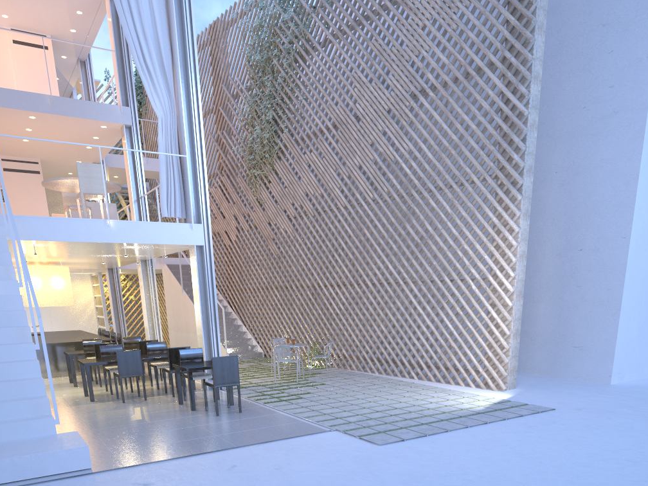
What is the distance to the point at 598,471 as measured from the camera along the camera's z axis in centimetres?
226

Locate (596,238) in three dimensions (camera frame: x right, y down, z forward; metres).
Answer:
(2.35, -0.02, 4.93)

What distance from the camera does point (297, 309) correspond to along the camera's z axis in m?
6.65

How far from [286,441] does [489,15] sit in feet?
11.7

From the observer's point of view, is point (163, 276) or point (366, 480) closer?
point (366, 480)

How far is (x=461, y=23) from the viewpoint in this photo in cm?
503

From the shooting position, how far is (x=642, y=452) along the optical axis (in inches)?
99.7

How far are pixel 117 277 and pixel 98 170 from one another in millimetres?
3734

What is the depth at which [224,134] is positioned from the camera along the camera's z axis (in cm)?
814

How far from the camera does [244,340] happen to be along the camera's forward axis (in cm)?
735

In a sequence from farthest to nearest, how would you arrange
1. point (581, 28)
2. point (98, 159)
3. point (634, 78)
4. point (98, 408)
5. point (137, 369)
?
point (98, 159) → point (581, 28) → point (634, 78) → point (137, 369) → point (98, 408)

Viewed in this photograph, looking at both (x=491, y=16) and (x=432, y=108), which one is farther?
(x=432, y=108)

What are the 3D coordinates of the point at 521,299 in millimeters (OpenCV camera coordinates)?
(1627, 445, 4515)

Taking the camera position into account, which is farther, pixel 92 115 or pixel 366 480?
pixel 92 115

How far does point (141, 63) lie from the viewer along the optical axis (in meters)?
4.82

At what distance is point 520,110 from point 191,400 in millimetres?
3257

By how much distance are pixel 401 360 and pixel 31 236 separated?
332 centimetres

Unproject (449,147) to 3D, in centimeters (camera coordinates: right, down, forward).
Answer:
(103, -72, 501)

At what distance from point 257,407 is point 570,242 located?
3224mm

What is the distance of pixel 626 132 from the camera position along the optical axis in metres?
4.87

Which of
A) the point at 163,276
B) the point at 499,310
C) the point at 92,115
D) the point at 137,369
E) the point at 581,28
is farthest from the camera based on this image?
the point at 163,276

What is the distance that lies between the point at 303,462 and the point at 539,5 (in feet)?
12.2

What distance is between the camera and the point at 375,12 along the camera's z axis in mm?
5910
